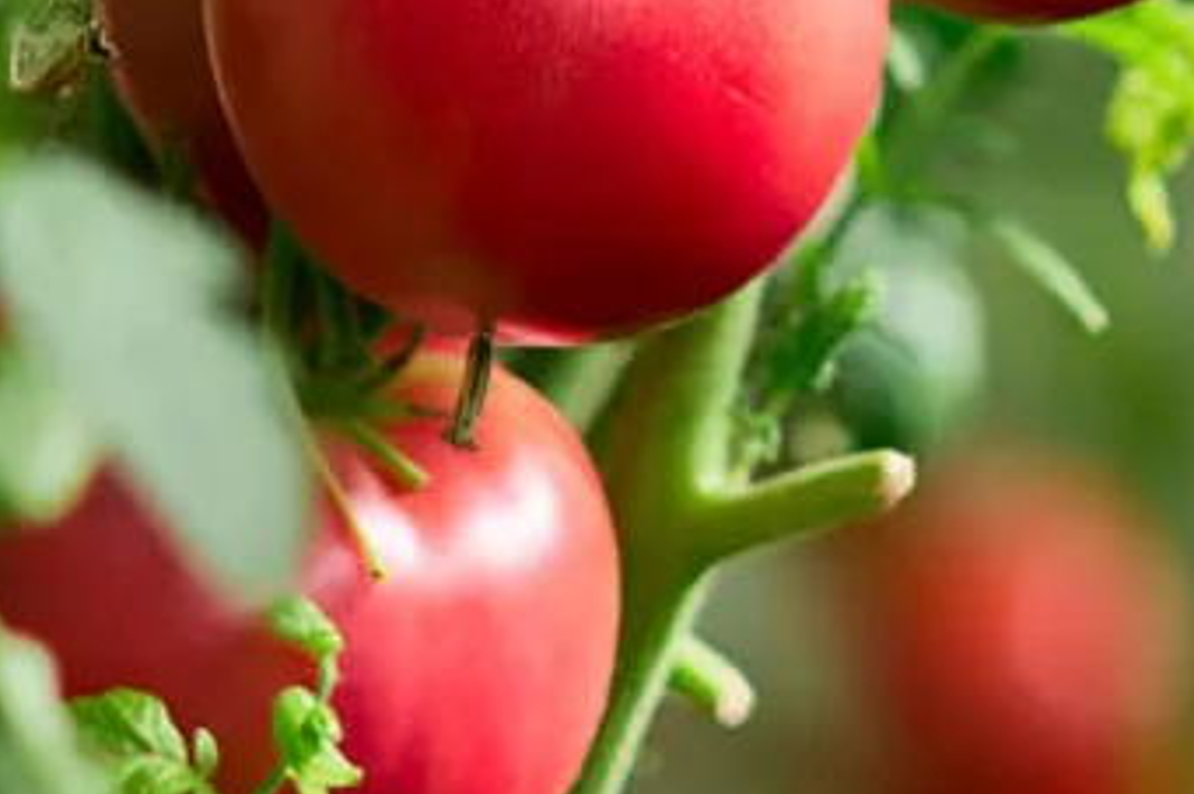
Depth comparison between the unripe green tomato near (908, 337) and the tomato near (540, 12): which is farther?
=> the unripe green tomato
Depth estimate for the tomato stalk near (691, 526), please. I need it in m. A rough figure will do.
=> 0.62 m
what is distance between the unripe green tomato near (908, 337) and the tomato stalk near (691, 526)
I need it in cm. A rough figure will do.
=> 7 cm
